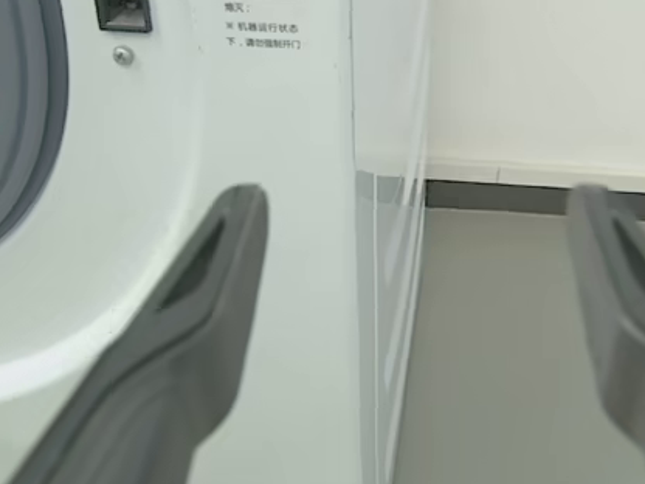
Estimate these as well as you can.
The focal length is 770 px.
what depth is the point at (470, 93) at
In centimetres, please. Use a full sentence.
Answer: The photo places the point at (470, 93) at a depth of 93.9 cm.
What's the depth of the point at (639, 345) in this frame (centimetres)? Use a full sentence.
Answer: The distance from the camera to the point at (639, 345) is 8.4 cm.
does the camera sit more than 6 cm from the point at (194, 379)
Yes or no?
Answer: Yes.
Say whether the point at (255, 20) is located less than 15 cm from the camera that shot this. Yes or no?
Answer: No.
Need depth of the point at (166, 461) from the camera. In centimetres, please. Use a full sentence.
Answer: From the viewpoint of this photo, the point at (166, 461) is 8.1 cm away.
